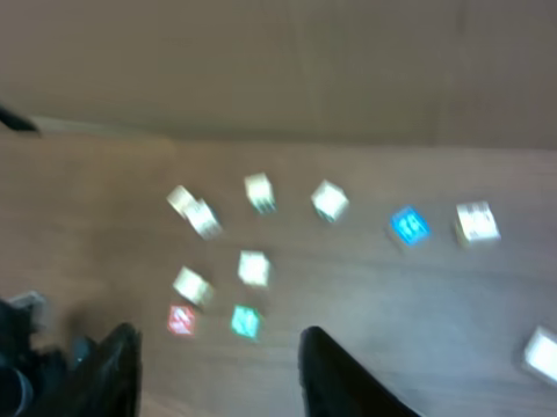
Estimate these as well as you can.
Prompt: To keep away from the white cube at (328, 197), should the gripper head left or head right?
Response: left

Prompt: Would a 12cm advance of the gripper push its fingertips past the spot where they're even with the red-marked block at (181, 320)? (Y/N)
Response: N

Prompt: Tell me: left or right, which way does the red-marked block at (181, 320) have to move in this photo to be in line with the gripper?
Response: right

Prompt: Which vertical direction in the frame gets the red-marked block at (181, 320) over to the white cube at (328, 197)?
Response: up

